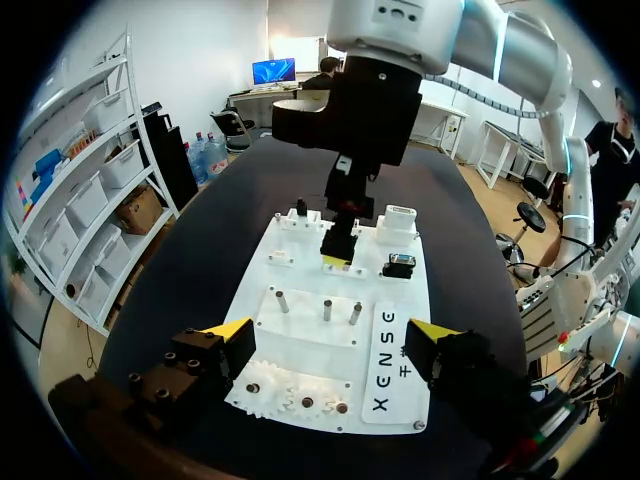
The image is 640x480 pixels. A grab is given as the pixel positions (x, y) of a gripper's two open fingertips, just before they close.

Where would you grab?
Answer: [[372, 217], [422, 227]]

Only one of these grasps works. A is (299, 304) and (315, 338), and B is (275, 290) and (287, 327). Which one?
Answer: B

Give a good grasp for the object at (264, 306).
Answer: [[273, 268], [274, 330]]

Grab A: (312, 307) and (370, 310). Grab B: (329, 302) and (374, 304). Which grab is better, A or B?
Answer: A

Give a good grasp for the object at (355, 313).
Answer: [[317, 305], [367, 313]]

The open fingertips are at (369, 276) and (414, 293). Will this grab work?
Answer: No

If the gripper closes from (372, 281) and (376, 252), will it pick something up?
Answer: No

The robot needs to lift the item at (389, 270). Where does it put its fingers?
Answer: [[384, 256], [409, 288]]

